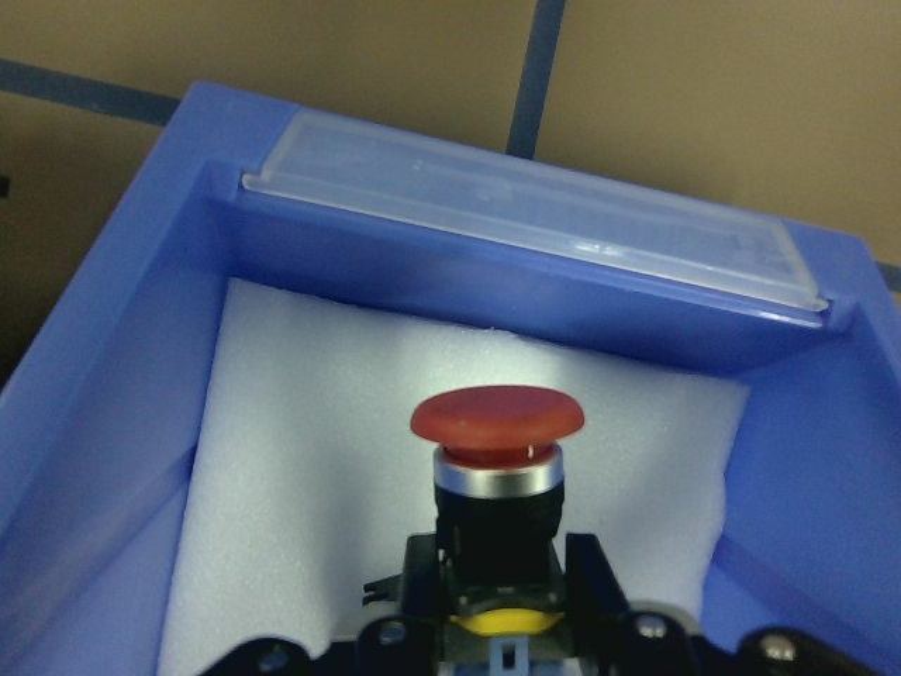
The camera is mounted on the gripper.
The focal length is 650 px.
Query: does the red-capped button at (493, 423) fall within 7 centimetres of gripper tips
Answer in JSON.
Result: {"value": true}
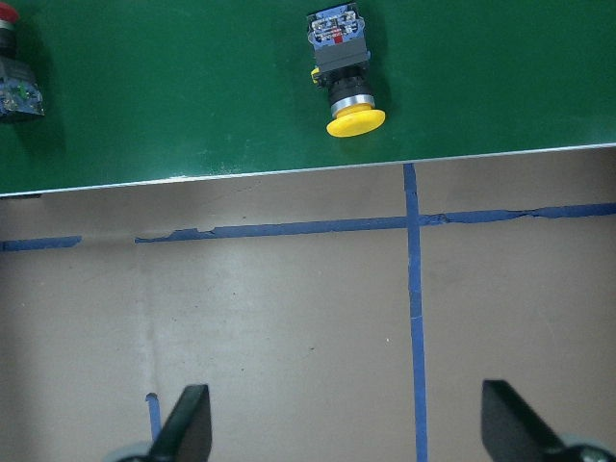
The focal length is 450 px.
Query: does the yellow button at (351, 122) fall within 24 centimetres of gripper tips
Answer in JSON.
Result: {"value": true}
